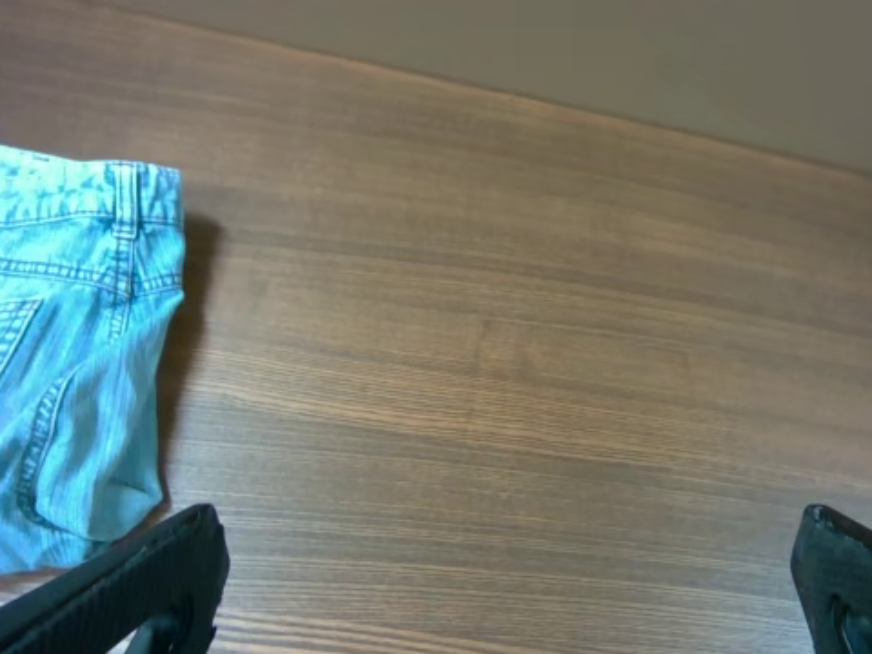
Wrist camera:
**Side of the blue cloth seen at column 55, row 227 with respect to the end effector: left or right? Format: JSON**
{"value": "left"}

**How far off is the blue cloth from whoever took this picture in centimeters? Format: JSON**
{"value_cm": 36.8}

